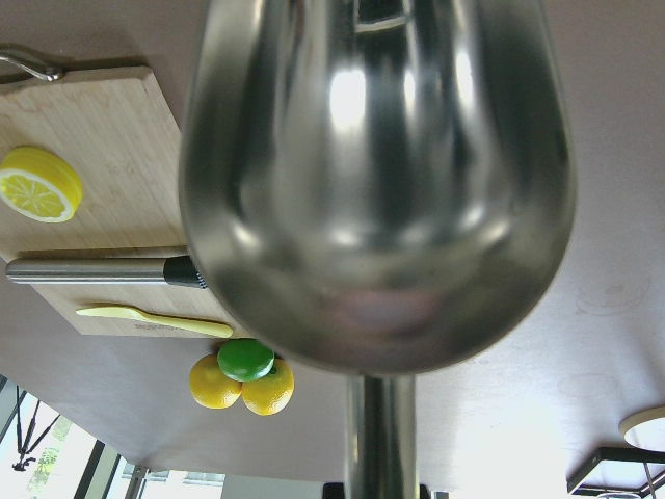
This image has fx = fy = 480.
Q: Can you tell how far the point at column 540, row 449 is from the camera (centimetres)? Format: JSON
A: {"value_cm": 77.0}
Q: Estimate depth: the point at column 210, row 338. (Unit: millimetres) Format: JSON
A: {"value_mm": 588}
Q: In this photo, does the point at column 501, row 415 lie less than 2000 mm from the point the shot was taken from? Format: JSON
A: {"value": true}
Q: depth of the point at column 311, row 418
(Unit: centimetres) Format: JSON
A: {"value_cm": 76.5}
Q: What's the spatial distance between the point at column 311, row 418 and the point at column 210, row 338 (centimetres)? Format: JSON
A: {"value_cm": 26.5}
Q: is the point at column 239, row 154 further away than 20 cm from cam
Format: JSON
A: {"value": false}
